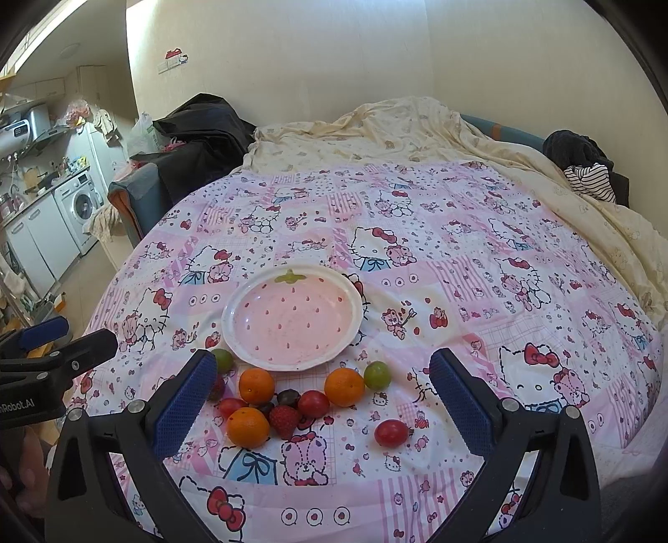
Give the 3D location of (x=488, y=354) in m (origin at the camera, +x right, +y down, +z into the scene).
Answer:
(0.209, 0.098, 0.268)

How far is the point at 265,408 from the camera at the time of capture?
0.820 feet

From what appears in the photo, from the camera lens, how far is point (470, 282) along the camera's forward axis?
1.166ft

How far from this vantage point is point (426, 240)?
46.0cm

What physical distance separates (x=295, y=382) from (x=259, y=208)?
1.597 ft

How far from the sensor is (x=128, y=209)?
0.486 metres

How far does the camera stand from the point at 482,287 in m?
0.346

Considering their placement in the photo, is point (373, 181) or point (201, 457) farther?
point (373, 181)

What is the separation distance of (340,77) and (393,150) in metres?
0.727

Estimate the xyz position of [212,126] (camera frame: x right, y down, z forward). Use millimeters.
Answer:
(-548, -748, 1028)

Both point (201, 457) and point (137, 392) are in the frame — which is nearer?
point (201, 457)

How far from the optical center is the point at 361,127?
126.3 centimetres

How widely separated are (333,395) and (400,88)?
5.831 feet

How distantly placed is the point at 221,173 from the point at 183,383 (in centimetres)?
122.7

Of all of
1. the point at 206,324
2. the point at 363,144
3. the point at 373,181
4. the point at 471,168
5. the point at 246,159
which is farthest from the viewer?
the point at 363,144

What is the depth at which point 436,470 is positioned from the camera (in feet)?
0.576

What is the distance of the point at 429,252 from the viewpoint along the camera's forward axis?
0.431 metres

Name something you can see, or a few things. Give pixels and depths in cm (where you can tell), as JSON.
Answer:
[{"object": "pink cartoon-print bedcover", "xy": [459, 267], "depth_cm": 38.3}, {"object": "strawberry", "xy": [217, 386]}, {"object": "cream blanket", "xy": [376, 134], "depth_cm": 119.4}, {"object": "strawberry-shaped plate", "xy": [292, 320], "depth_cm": 37.3}, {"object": "green plum", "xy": [377, 375], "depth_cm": 26.1}, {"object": "washing machine", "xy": [82, 207]}]
